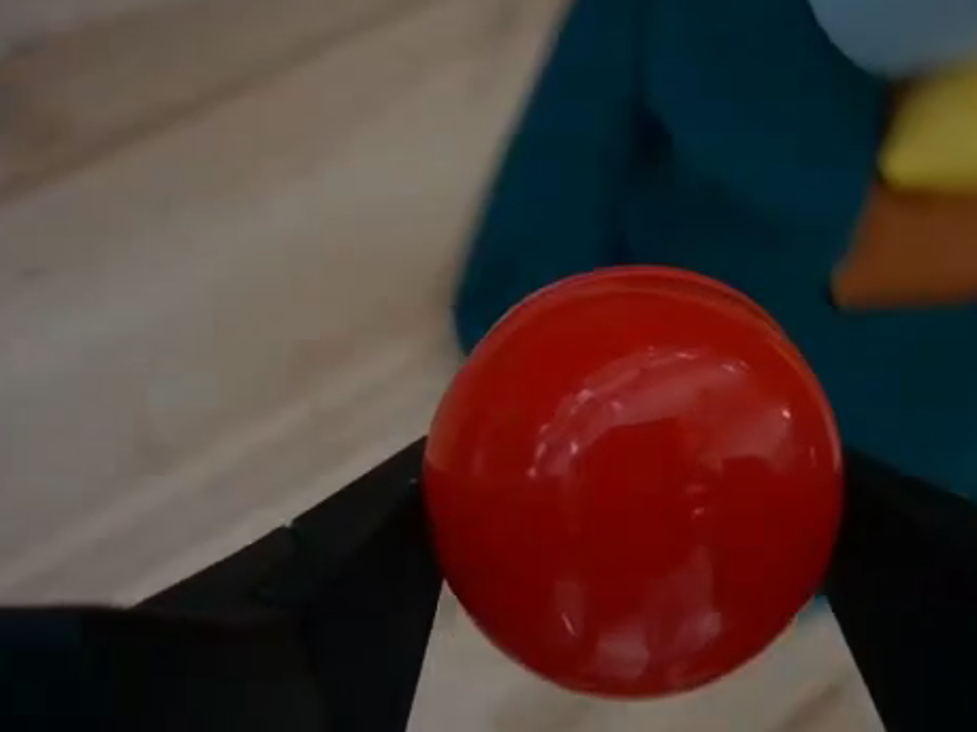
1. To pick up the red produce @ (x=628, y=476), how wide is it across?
It measures about 2.0 inches.
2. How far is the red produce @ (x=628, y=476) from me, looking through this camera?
It's 3.0 inches away.
